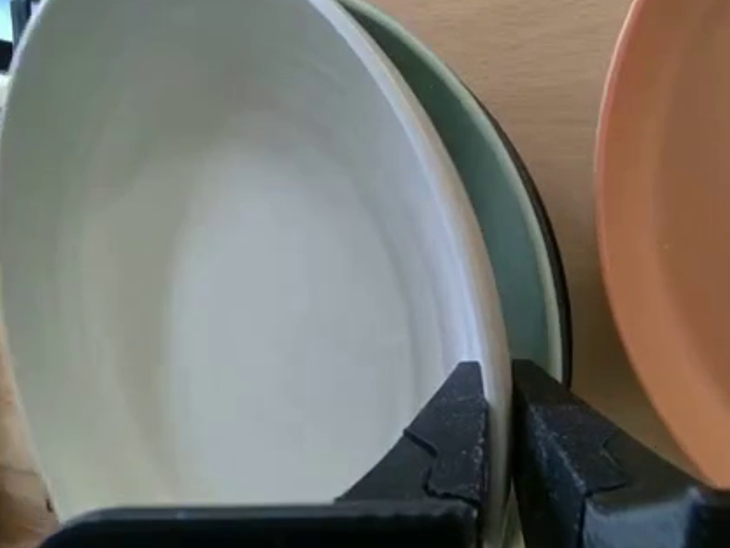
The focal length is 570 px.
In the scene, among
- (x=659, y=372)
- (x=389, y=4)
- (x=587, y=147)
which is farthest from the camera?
(x=389, y=4)

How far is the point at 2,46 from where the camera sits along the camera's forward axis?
525 millimetres

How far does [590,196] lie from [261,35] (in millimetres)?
98

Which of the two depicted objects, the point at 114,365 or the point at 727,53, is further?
the point at 114,365

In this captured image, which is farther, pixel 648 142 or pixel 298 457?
pixel 298 457

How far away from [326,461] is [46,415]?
0.337 ft

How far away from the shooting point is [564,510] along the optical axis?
0.065m

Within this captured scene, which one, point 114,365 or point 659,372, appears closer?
point 659,372

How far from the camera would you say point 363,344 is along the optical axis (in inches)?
6.14

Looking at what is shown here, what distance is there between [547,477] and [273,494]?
0.410 ft

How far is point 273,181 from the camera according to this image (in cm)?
16.7

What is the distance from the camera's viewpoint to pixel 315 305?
0.541 feet

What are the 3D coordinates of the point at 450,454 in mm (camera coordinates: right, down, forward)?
(10, 22, 67)

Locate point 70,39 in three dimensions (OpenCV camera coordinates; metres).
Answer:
(-0.079, -0.064, 0.167)

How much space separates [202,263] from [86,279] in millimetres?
46

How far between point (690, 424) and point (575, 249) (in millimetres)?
60

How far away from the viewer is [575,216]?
0.160m

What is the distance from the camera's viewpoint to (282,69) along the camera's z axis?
0.148 metres

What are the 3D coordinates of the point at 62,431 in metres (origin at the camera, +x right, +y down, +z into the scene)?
(-0.101, 0.053, 0.204)

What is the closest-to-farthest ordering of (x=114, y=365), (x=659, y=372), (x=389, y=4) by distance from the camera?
(x=659, y=372), (x=389, y=4), (x=114, y=365)

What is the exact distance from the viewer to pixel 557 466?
68mm

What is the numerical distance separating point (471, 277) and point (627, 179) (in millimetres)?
59

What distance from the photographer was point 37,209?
198 millimetres
